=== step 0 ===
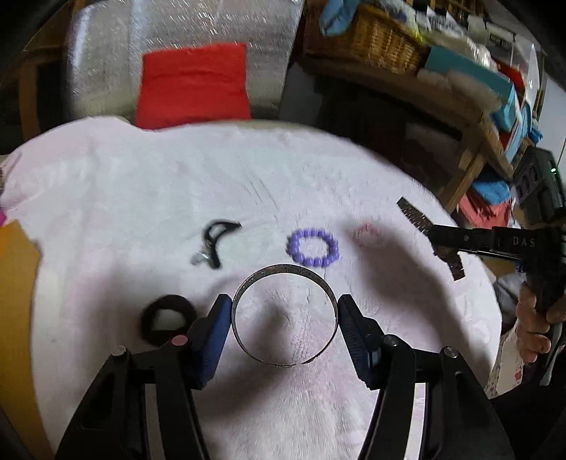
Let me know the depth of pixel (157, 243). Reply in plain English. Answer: The camera is 19.3 centimetres from pixel (157, 243).
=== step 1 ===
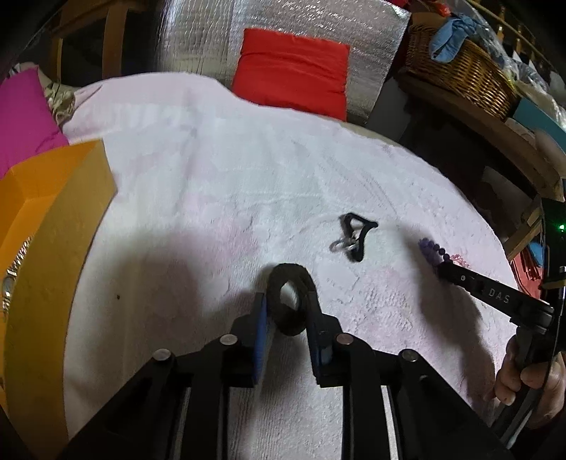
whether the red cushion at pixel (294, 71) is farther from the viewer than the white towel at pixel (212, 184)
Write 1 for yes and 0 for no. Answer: 1
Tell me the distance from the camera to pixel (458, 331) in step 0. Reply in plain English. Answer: Pixel (458, 331) in step 0 sits about 18.2 centimetres away.
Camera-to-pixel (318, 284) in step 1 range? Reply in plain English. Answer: I'd estimate 15.9 centimetres.
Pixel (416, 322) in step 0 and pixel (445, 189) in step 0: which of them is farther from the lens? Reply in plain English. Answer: Pixel (445, 189) in step 0 is farther.
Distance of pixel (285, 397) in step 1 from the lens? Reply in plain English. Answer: Somewhere near 10.4 centimetres.
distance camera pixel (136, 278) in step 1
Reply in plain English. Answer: Close to 13.2 centimetres.
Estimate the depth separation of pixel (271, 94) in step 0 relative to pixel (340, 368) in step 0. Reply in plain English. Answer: 66.6 centimetres farther.
